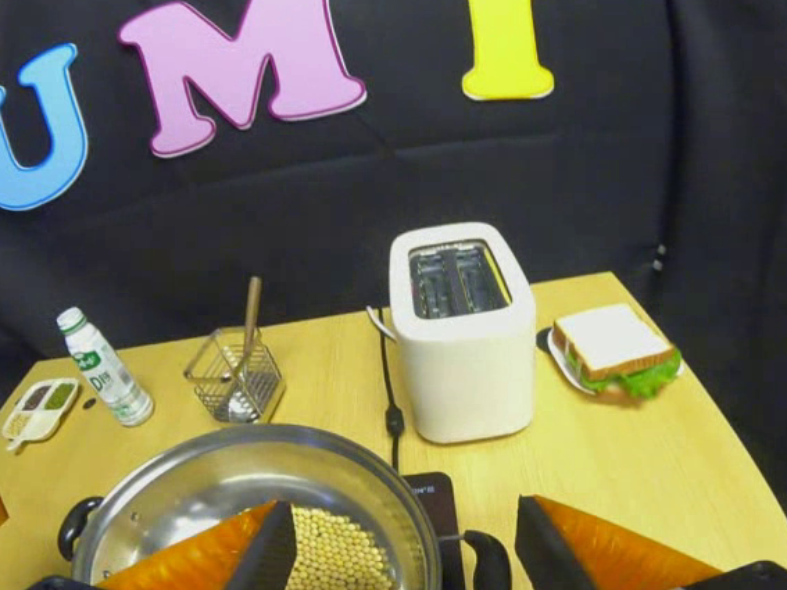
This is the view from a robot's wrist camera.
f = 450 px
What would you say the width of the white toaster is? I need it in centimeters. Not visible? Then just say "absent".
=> I'd estimate 11.9 centimeters.
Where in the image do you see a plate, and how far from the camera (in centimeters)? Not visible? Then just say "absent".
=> (567,372), 48.9 centimeters
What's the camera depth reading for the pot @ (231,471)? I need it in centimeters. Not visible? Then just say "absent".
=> The pot @ (231,471) sits about 32.5 centimeters away.
